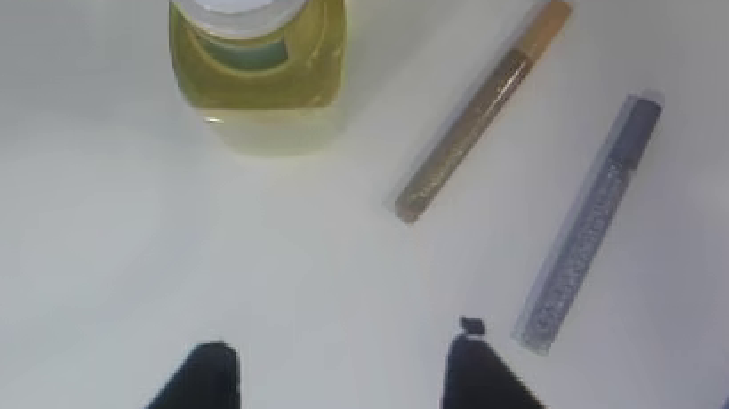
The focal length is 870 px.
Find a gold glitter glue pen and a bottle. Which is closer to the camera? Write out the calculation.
Gold glitter glue pen: at (514, 66), depth: about 41.8 cm
Bottle: at (258, 18), depth: about 23.0 cm
Depths: 23.0 < 41.8
Answer: bottle
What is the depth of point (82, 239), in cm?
41.8
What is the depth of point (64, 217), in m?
0.42
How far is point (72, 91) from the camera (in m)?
0.43
